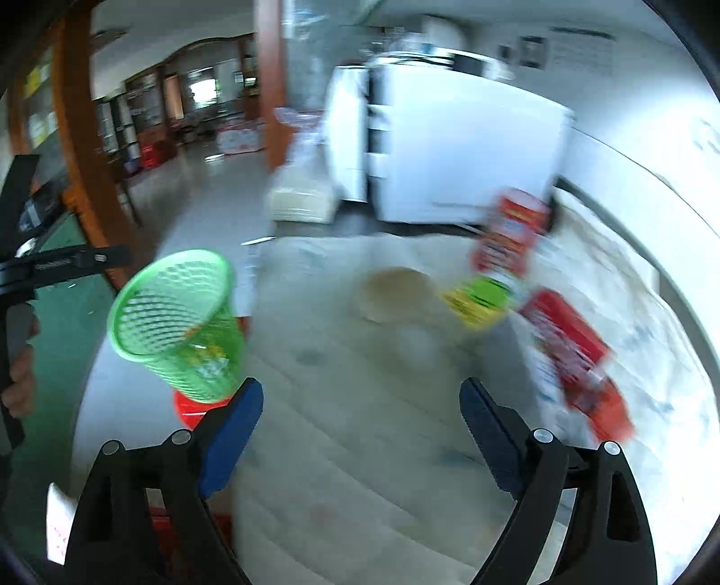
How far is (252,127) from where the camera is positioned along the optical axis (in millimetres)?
3071

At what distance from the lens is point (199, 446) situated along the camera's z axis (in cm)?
6.6

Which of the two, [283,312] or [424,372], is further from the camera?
[283,312]

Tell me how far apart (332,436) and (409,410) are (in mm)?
68

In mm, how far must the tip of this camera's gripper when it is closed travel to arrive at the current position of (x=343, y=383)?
113

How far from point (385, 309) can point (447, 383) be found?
3.67 inches

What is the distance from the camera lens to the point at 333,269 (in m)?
0.338

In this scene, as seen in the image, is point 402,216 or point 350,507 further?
point 402,216

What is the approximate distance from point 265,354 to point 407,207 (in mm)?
283

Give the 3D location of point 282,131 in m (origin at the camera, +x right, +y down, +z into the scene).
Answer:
(-0.306, -0.698, 0.915)

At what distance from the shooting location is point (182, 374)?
1.280 feet

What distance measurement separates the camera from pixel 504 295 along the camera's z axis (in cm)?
25.1

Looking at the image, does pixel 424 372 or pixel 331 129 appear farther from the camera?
pixel 331 129

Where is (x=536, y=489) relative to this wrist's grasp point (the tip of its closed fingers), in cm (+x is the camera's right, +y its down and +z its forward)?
(4.3, 0.9, -8.2)

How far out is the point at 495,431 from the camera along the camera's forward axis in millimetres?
77

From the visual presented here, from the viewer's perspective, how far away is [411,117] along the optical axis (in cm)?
28.4

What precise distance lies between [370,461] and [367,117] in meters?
0.439

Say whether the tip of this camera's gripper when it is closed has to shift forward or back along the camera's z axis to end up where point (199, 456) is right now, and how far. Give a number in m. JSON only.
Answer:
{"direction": "back", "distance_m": 0.066}

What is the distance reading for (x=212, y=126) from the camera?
4323 millimetres

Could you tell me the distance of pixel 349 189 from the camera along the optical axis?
1.460ft

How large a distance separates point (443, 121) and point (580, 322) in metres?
0.288

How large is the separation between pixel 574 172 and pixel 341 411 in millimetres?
550

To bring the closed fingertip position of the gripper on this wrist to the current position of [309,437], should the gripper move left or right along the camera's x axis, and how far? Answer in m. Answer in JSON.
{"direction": "left", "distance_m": 0.041}

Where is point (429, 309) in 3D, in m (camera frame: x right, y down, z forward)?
(0.065, 0.002, 0.251)

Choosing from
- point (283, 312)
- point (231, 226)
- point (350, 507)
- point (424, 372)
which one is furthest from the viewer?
point (231, 226)

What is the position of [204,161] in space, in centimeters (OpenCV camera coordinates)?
(-228.4, -215.8, 323.0)

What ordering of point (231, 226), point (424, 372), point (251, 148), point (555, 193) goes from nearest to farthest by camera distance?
point (424, 372) < point (555, 193) < point (231, 226) < point (251, 148)
